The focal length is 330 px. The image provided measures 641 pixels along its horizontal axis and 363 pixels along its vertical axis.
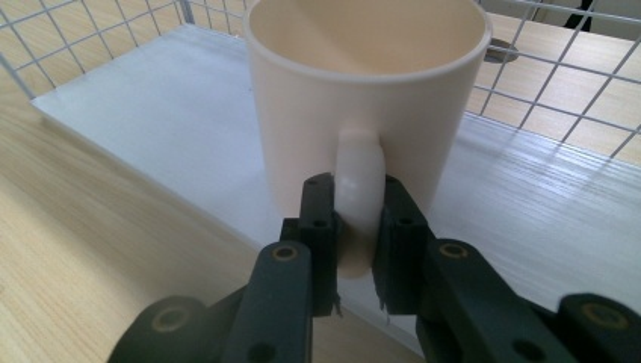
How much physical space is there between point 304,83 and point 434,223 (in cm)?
10.9

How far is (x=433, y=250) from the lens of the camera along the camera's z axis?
71 mm

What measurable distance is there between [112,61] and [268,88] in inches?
10.01

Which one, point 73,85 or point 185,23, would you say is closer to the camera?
point 73,85

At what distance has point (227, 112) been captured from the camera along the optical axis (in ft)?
0.735

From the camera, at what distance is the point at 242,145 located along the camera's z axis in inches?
7.92

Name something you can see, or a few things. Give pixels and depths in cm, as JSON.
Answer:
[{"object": "cream mug", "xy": [363, 99], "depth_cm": 8.5}]

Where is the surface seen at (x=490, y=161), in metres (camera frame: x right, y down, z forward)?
(0.100, -0.012, 0.191)

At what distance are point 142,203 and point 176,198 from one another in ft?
0.088

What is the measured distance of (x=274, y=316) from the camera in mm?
53

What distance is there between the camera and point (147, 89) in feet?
0.808

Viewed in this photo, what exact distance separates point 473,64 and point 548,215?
116mm

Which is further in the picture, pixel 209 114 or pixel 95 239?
pixel 209 114

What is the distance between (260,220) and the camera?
0.165 metres

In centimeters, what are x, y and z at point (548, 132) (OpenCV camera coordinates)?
(16.3, -3.5, 23.3)

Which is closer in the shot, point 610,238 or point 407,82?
point 407,82

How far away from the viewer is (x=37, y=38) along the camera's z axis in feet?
1.152

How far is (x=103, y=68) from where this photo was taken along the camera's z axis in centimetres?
26.9
